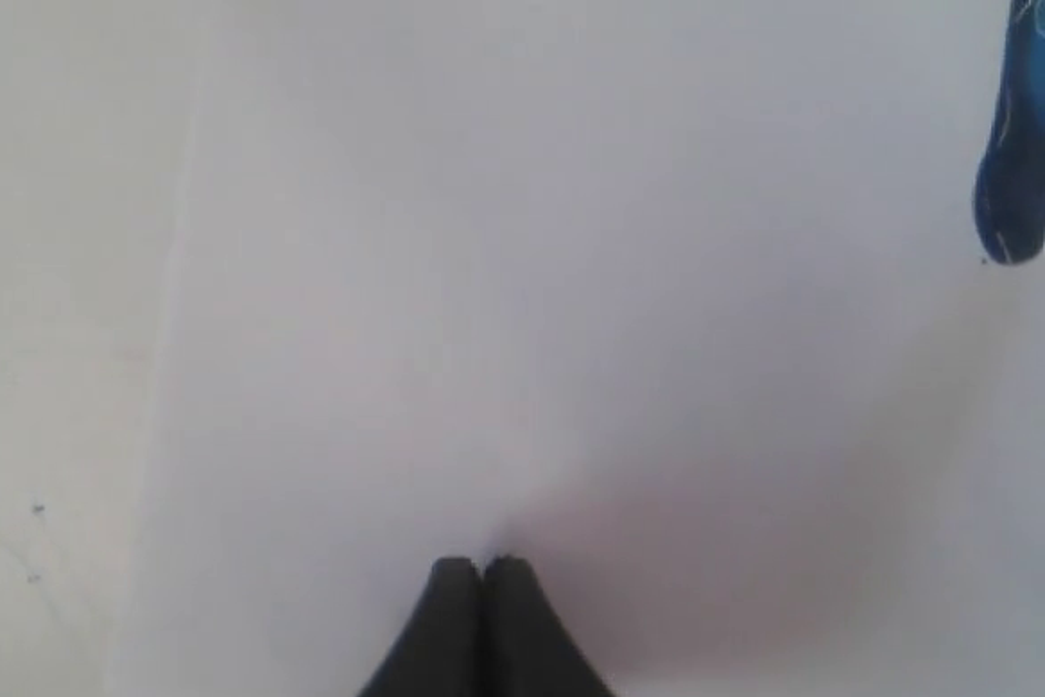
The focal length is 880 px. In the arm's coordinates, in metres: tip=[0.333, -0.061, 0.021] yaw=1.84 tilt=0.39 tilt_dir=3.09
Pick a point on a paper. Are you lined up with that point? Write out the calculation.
Paper: at (526, 269)
Spot straight below the gripper: (474, 612)
Offset right in the image ≈ 0.007 m
Offset up in the image ≈ 0.049 m
Image right, in the arm's axes = (cos(yaw), sin(yaw)) = (cos(1.84), sin(1.84)) = (-0.266, 0.964)
Image up, in the arm's axes = (-sin(yaw), cos(yaw)) = (-0.964, -0.266)
Move = offset right × image right + offset up × image up = 0.007 × (-0.266, 0.964) + 0.049 × (-0.964, -0.266) = (-0.049, -0.006) m
Goal = tip + move = (0.333, -0.061) + (-0.049, -0.006) = (0.284, -0.067) m
Distance to move = √((-0.049)² + (-0.006)²) = 0.049 m
Lined up (within 0.02 m)? 0.049 ≥ 0.02, so no
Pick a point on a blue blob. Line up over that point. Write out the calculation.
Blue blob: at (1010, 180)
Spot straight below the gripper: (474, 612)
Offset right in the image ≈ 0.083 m
Offset up in the image ≈ 0.064 m
Image right, in the arm's axes = (cos(yaw), sin(yaw)) = (cos(1.84), sin(1.84)) = (-0.266, 0.964)
Image up, in the arm's axes = (-sin(yaw), cos(yaw)) = (-0.964, -0.266)
Move = offset right × image right + offset up × image up = 0.083 × (-0.266, 0.964) + 0.064 × (-0.964, -0.266) = (-0.084, 0.063) m
Goal = tip + move = (0.333, -0.061) + (-0.084, 0.063) = (0.249, 0.002) m
Distance to move = √((-0.084)² + 0.063²) = 0.105 m
Lined up already (within 0.02 m)? 0.105 ≥ 0.02, so no
